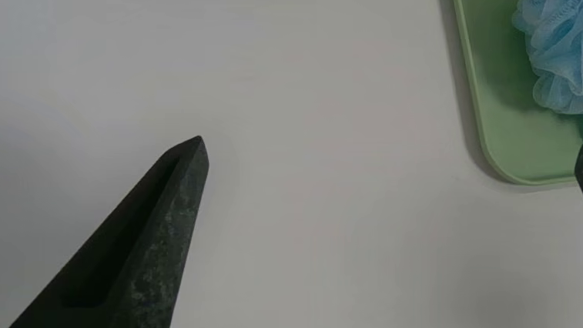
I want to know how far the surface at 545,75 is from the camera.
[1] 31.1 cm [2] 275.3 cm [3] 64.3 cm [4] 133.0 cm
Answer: 1
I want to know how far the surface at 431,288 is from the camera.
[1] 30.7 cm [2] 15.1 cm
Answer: 1
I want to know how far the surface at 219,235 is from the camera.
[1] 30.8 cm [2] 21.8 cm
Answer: 1
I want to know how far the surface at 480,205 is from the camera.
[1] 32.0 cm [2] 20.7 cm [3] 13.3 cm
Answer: 1
